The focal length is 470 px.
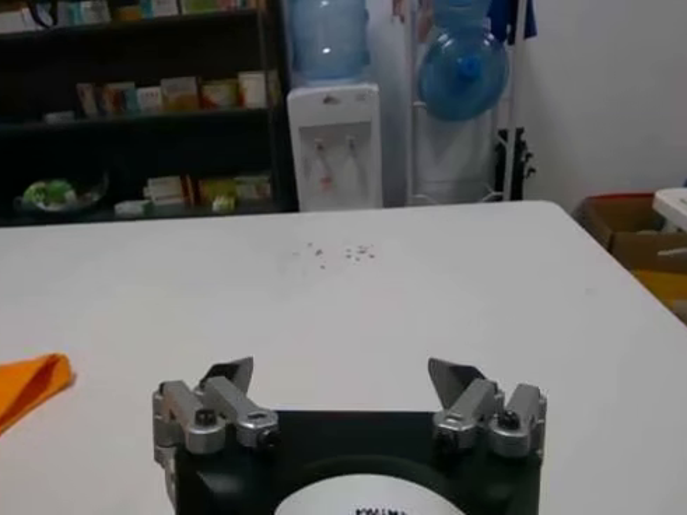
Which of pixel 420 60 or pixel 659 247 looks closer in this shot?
pixel 420 60

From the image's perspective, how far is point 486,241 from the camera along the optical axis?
0.594 metres

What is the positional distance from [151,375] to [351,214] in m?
0.402

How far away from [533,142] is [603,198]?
1.220 feet

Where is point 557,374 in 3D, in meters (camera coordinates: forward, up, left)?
(0.367, -0.091, -0.166)

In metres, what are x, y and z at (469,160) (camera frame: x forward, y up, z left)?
(1.894, 0.390, -0.502)

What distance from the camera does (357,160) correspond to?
1562mm

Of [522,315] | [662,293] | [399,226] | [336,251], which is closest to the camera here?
[522,315]

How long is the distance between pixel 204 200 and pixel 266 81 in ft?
1.930

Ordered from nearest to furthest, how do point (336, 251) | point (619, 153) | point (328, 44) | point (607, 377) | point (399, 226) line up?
1. point (607, 377)
2. point (336, 251)
3. point (399, 226)
4. point (328, 44)
5. point (619, 153)

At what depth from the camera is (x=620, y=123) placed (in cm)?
182.0

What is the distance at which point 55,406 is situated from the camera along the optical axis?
36.8 centimetres

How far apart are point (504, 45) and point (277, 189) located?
93.6 cm

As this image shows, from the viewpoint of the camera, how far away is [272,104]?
1591mm

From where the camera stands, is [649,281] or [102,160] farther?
[102,160]

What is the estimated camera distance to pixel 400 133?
1.865 m

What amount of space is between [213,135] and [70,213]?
0.668 metres

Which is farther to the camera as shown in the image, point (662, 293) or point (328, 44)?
point (662, 293)

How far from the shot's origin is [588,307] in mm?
446

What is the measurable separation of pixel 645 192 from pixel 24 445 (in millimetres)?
2200

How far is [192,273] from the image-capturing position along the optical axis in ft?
1.879

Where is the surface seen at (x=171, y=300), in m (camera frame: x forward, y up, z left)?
(0.514, -0.048, 0.195)

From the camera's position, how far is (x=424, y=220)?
0.668m
